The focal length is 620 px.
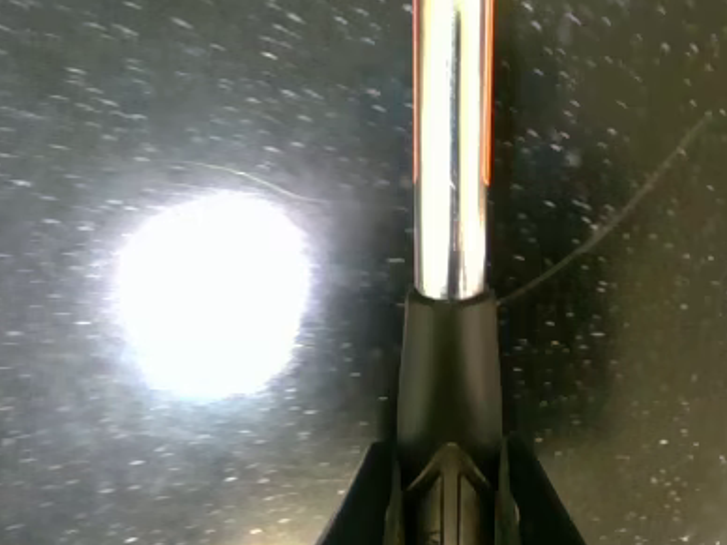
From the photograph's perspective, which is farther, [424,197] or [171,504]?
[171,504]

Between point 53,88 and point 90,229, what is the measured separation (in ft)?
0.069

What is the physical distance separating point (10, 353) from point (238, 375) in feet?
0.122

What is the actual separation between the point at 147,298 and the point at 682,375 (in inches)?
3.38

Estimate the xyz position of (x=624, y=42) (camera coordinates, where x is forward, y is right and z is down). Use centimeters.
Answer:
(8.2, 3.7, -3.3)

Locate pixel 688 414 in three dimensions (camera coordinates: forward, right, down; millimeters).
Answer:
(94, 53, 23)

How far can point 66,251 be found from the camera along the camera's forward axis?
0.102 m

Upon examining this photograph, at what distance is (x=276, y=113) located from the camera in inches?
3.62

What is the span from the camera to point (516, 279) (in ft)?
0.303

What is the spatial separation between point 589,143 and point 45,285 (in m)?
0.087

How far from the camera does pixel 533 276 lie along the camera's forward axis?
3.62 inches

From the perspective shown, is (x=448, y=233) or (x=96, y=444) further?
(x=96, y=444)

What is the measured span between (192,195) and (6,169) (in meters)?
0.028

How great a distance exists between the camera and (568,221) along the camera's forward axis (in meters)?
0.089

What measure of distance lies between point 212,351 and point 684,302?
0.246 feet

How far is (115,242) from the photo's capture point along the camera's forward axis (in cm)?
10.0

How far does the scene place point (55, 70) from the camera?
0.095 metres

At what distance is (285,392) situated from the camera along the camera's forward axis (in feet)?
0.335

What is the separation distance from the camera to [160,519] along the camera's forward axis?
111 mm

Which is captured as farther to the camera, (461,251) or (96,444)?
(96,444)

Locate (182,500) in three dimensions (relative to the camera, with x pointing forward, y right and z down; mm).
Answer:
(110, -30, 39)
